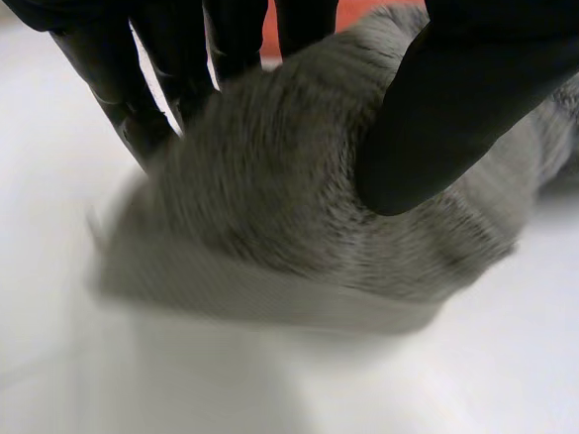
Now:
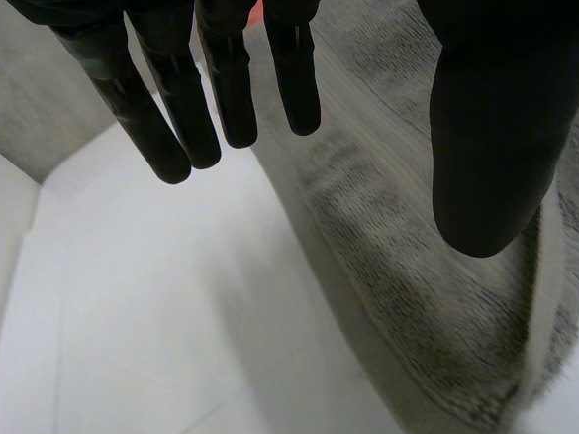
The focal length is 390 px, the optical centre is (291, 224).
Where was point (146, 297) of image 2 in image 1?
[56, 208]
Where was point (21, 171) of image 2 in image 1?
out of view
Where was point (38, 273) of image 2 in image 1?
out of view
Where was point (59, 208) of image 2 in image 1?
out of view
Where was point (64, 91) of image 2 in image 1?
out of view
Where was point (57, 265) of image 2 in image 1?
out of view
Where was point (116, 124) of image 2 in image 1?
hidden
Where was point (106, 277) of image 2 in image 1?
[12, 175]
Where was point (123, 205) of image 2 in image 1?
[44, 102]
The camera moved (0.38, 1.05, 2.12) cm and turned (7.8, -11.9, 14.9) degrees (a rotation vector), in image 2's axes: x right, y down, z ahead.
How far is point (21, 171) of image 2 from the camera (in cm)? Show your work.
In image 1: out of view, so can't triangulate
Depth ~ 58.4 cm
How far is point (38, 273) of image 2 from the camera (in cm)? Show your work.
In image 1: out of view, so can't triangulate
Depth ~ 40.0 cm
